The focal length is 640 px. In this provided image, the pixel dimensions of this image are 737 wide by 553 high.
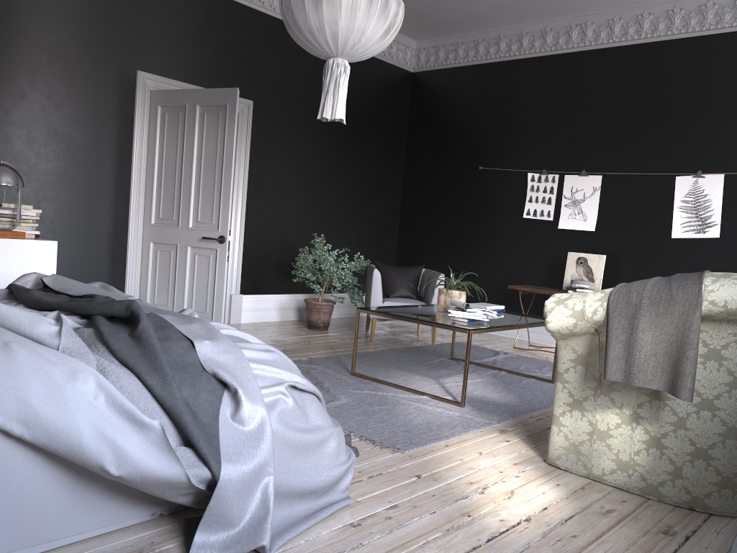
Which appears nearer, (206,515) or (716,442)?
(206,515)

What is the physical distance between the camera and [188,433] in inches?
88.2

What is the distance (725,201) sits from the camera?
21.4 feet

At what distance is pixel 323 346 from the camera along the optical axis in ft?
21.0

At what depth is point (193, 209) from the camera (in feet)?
20.1

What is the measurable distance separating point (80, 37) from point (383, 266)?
12.3 ft

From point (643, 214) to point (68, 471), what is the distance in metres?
6.54

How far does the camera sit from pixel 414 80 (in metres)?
9.17

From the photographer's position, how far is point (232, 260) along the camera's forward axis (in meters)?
7.26

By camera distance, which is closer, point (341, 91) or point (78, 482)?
point (78, 482)

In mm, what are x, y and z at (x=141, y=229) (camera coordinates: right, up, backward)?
(-2274, 600, -6390)

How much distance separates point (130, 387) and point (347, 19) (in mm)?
2512

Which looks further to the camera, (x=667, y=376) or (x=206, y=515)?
(x=667, y=376)

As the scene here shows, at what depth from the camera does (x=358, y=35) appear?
3804 mm

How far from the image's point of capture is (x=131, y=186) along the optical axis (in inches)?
246

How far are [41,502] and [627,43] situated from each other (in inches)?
287

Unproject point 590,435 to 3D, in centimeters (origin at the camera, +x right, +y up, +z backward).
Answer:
(115, -75, -329)

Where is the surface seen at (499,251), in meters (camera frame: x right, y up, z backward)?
(1.70, 0.49, -8.27)

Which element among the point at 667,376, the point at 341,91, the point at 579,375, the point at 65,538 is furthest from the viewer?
the point at 341,91

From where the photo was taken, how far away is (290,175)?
774 cm

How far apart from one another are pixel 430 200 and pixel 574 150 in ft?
7.10

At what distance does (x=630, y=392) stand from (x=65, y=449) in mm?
2520

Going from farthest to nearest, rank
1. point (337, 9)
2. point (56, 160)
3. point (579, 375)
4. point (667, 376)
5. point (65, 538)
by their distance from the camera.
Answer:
point (56, 160)
point (337, 9)
point (579, 375)
point (667, 376)
point (65, 538)
